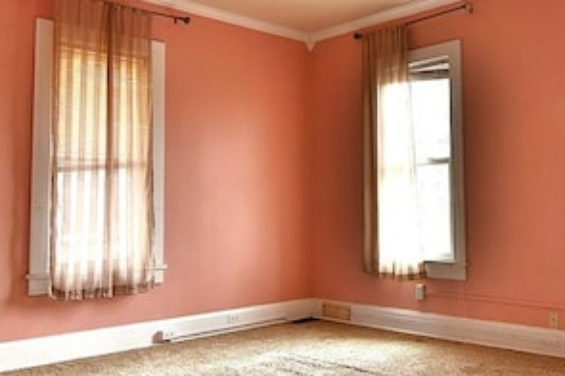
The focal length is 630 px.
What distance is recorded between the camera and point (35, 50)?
478cm

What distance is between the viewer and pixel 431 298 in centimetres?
509

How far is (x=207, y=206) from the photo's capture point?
5614mm

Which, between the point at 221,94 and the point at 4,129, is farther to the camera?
the point at 221,94

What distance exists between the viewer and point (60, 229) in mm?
4693

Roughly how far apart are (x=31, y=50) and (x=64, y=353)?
211cm

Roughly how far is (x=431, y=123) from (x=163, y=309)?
8.61 ft

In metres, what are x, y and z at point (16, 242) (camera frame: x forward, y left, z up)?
(4.67, 1.73, -0.36)

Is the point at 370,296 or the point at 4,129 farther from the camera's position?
the point at 370,296

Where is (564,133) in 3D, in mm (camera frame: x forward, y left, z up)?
(4194, -1979, 386)

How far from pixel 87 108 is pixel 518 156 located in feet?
10.3

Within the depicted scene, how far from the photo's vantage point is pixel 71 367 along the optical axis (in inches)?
181

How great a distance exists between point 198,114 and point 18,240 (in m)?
1.68

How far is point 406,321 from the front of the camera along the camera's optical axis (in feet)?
17.3

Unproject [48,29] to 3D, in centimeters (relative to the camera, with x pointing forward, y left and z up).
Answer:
(482, 159, 111)

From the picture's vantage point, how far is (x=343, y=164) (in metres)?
5.93

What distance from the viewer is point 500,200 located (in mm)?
4593

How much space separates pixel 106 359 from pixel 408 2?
3622mm

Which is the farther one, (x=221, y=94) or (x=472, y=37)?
(x=221, y=94)

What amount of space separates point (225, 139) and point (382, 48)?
1.58 metres

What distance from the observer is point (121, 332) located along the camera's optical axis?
5.08 m
